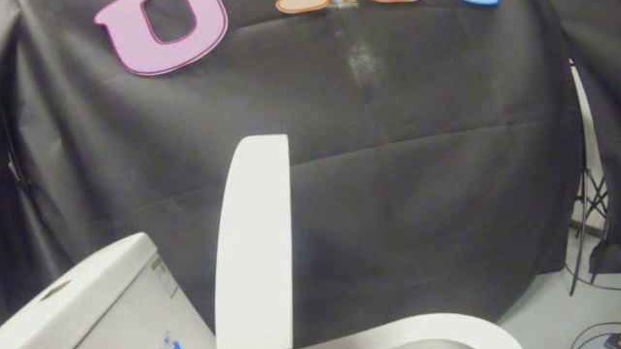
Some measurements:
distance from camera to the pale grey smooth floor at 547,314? 774 millimeters
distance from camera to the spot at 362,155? 719 millimeters
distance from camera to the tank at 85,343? 194 millimeters
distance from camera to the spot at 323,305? 760 millimeters
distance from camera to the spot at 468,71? 698 millimeters
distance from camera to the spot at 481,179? 732 millimeters
